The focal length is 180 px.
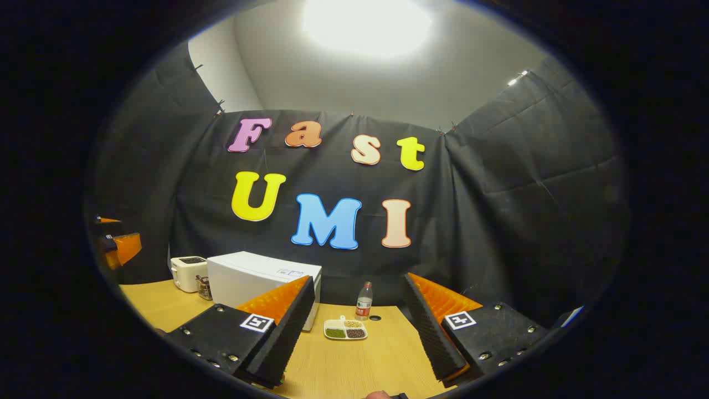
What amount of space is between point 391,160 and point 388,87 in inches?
58.31

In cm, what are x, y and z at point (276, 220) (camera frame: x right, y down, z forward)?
(-41.9, 10.0, 85.4)

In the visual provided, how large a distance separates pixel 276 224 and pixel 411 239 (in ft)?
2.397

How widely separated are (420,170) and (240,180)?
3.514ft

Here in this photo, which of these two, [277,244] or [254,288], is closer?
[254,288]

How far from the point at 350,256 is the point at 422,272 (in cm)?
41.5

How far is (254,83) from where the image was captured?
1.618 metres

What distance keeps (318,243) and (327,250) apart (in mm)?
61

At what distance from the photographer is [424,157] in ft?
3.441

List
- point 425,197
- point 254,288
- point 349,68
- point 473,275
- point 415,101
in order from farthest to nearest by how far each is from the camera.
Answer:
point 415,101 → point 349,68 → point 425,197 → point 473,275 → point 254,288

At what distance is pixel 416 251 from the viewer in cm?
90.5

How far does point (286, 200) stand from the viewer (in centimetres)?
88.4

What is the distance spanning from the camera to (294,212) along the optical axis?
87.8 cm

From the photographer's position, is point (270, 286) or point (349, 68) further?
point (349, 68)

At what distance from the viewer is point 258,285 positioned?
17.89 inches

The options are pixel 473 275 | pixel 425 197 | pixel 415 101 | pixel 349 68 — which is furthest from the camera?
pixel 415 101

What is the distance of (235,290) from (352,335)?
1.462 feet

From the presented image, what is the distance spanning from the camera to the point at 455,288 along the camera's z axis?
2.476ft

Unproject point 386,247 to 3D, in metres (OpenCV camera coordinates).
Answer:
(0.154, 0.263, 0.897)

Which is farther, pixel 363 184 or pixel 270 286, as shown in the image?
pixel 363 184

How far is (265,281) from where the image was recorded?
46.2 centimetres

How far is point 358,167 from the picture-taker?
984 millimetres

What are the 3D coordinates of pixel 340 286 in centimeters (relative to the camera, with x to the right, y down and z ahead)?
(-8.6, 48.3, 81.9)
